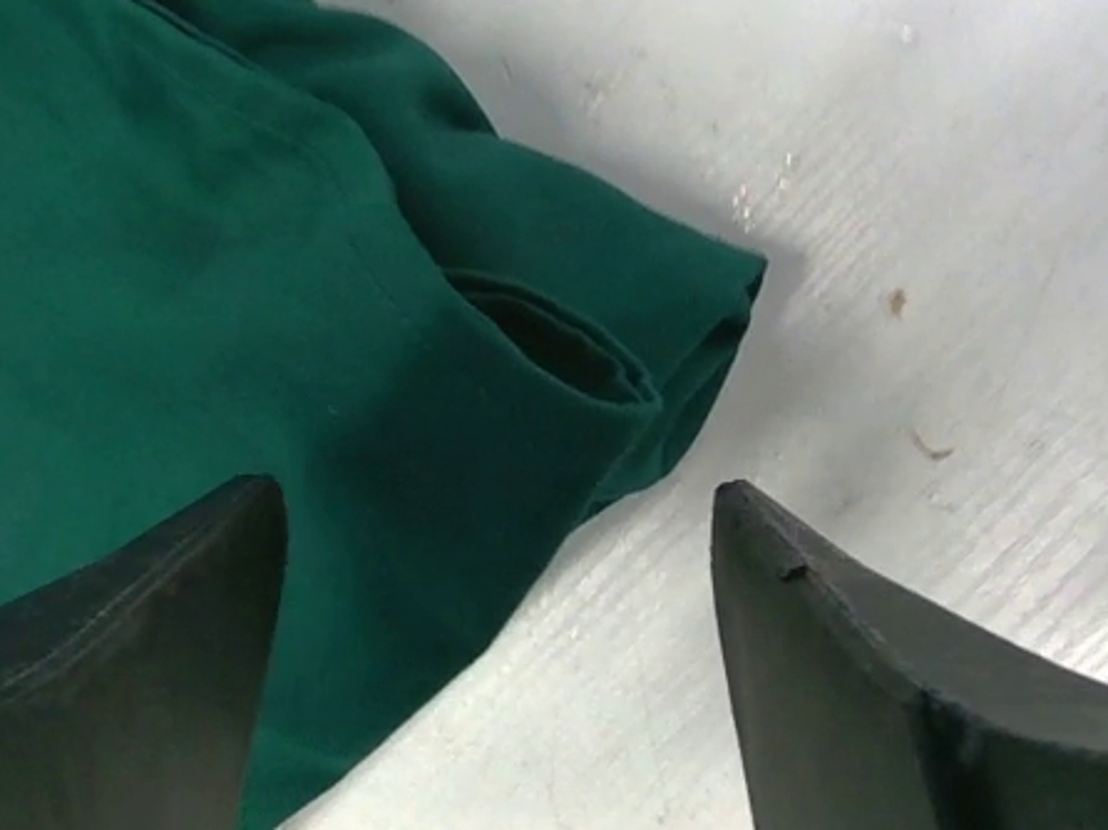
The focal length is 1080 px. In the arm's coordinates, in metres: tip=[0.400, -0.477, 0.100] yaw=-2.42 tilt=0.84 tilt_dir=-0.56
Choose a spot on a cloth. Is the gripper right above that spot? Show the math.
Cloth: pixel (13, 232)
Where the gripper would land: (493, 498)
Offset right in the image: about -0.096 m
Offset up in the image: about 0.039 m
Image right, in the arm's axes = (cos(yaw), sin(yaw)) = (cos(-2.42), sin(-2.42)) = (-0.751, -0.661)
Image up, in the arm's axes = (-sin(yaw), cos(yaw)) = (0.661, -0.751)
Move = offset right * image right + offset up * image up = -0.096 * (-0.751, -0.661) + 0.039 * (0.661, -0.751) = (0.098, 0.034) m
New position = tip + move = (0.400, -0.477) + (0.098, 0.034) = (0.498, -0.443) m
Length of the move = sqrt(0.098^2 + 0.034^2) = 0.104 m
Lined up (within 0.02 m)? 0.104 >= 0.02, so no
